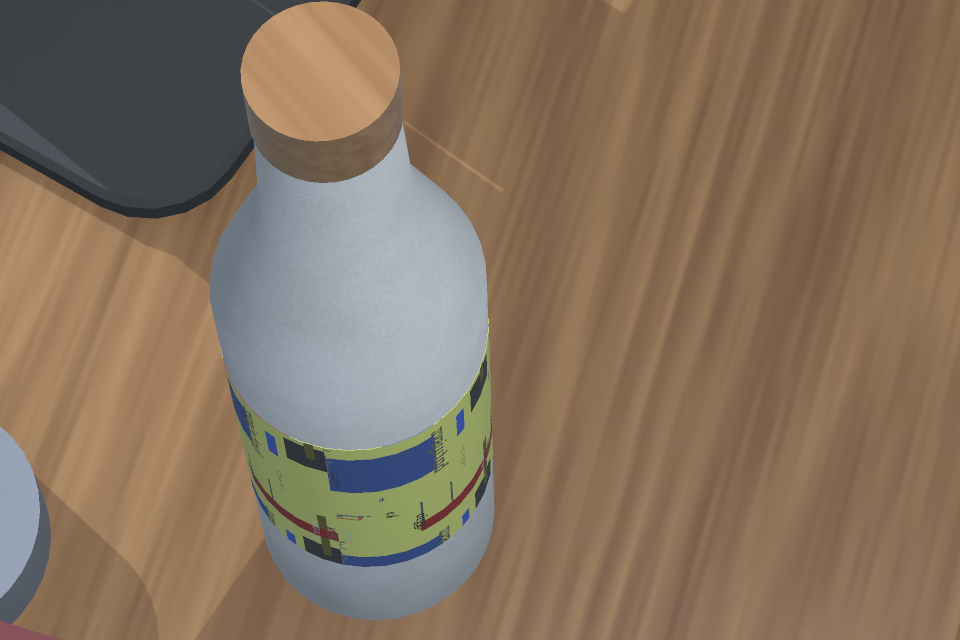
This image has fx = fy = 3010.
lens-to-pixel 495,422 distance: 786 mm
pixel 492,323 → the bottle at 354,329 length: 179 mm
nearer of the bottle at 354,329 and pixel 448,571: the bottle at 354,329
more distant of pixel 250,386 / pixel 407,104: pixel 407,104
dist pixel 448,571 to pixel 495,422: 52 mm
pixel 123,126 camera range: 812 mm
